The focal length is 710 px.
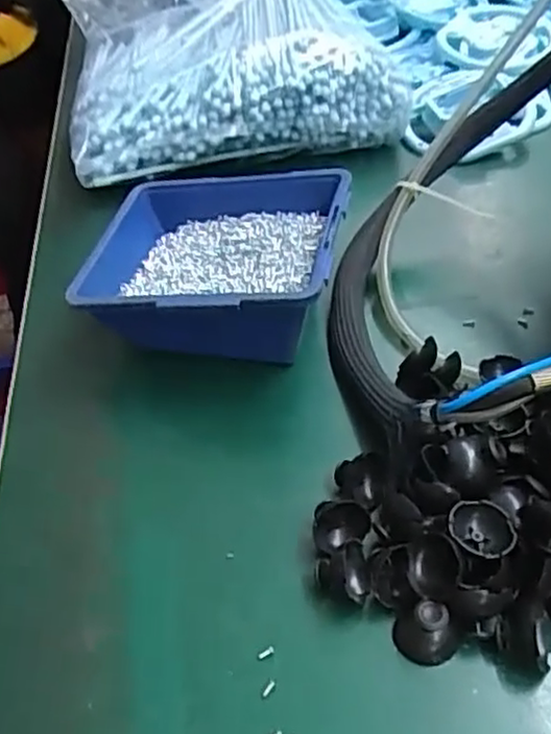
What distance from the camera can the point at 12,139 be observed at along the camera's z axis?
3.567 ft

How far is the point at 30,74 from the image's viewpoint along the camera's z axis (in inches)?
43.08

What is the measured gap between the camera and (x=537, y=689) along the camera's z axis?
26.5cm

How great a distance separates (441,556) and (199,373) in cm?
19.2

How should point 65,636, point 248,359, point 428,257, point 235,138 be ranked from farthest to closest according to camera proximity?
point 235,138 > point 428,257 > point 248,359 > point 65,636

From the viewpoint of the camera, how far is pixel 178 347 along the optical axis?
0.42 metres

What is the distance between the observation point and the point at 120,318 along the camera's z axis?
39.7cm

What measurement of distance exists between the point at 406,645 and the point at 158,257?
0.28 metres

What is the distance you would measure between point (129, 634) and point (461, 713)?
0.14 meters

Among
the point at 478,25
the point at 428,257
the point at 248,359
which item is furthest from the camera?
the point at 478,25

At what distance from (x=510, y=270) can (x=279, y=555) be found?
0.901 feet

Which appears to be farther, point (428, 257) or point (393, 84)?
point (393, 84)

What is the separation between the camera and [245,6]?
685mm

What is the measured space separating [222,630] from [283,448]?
0.10 meters

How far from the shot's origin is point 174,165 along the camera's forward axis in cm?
55.0

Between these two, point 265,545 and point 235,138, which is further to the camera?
point 235,138

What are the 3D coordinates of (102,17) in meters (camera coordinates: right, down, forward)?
(-0.174, -0.352, 0.770)

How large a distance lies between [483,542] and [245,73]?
1.343 ft

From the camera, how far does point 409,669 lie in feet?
0.91

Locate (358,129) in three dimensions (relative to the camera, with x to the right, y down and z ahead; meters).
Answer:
(0.065, -0.182, 0.570)

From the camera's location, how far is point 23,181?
1061 millimetres

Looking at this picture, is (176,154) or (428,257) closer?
(428,257)

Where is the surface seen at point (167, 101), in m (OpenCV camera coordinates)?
(-0.081, -0.199, 0.566)
